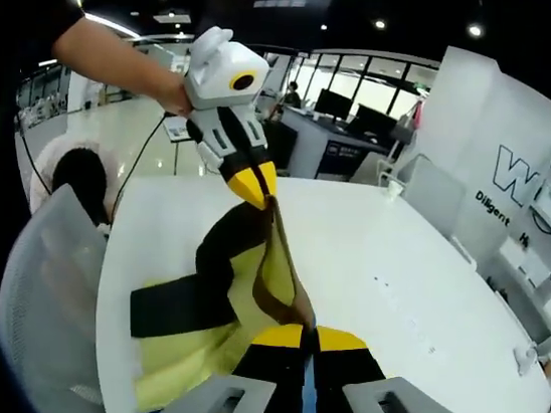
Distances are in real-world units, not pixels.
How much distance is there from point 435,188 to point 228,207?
111.8 centimetres

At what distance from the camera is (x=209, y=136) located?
205mm

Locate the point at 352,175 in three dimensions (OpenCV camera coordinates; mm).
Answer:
(918, -390, 2440)

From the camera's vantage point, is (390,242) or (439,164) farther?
(439,164)

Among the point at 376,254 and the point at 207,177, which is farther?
the point at 207,177

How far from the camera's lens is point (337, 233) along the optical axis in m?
0.563

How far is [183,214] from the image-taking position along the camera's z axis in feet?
1.585

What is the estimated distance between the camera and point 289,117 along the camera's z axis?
106.83 inches

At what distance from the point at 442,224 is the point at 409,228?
536 mm

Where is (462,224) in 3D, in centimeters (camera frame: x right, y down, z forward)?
(208.3, 15.2, 171.2)

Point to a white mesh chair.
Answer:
(47, 307)

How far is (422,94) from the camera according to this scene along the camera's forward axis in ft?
8.181

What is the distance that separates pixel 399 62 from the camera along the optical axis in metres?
2.752

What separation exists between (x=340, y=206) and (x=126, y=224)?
641 millimetres

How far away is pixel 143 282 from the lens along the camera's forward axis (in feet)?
1.008

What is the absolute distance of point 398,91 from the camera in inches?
114.26

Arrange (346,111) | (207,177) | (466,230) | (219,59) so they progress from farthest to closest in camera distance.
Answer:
(346,111), (466,230), (207,177), (219,59)

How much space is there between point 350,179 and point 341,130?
613 mm
